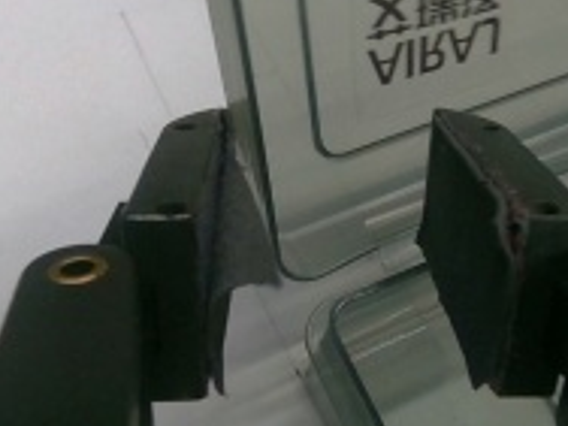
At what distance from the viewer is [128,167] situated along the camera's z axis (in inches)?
6.07

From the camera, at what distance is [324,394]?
0.133 metres

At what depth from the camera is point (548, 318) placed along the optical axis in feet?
0.271

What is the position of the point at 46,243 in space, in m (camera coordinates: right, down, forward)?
(-0.052, 0.007, 0.144)

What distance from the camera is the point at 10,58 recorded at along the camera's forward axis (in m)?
0.164

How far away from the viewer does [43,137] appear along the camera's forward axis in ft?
0.510

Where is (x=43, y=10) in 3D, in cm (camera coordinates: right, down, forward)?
(-6.2, -5.3, 17.1)

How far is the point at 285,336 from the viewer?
0.462 feet

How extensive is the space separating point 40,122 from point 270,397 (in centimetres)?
8.4

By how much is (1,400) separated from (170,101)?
4.46 inches

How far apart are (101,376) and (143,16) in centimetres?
13.2

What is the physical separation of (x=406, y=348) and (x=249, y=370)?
3.4cm

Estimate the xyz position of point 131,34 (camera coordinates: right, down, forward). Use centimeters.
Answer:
(-4.0, -4.6, 17.1)

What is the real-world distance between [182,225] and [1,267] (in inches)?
3.11

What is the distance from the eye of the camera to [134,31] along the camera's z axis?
0.563 ft

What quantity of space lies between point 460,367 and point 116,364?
0.096 meters

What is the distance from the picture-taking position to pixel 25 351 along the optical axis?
65 millimetres

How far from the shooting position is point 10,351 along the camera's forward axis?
6.5 cm
